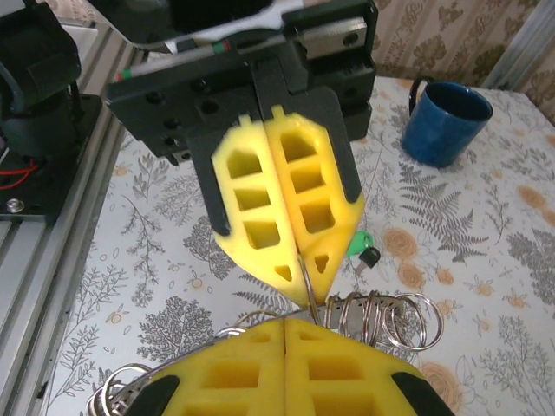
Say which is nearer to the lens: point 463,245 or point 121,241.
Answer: point 121,241
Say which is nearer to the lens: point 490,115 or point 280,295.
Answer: point 280,295
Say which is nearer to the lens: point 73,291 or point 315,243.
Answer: point 315,243
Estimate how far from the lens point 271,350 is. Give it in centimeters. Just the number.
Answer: 7.2
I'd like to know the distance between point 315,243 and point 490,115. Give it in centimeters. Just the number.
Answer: 42.0
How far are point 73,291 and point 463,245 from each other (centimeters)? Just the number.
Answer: 40.8
